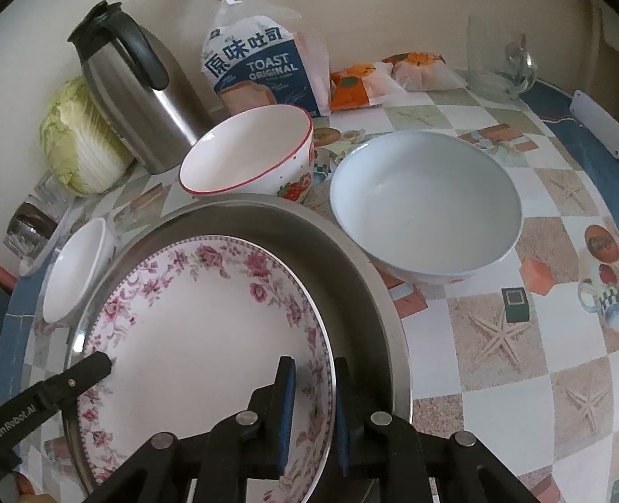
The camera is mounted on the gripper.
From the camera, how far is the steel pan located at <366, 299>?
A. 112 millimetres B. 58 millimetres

A.

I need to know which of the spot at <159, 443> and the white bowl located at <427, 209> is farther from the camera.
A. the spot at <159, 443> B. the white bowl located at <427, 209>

B.

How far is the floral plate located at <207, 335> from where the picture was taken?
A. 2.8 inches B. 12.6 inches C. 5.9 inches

C.

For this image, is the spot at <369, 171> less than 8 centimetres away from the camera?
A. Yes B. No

B.

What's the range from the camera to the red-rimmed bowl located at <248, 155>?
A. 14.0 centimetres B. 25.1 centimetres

B.

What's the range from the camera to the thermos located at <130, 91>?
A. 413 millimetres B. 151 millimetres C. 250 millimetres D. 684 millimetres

C.

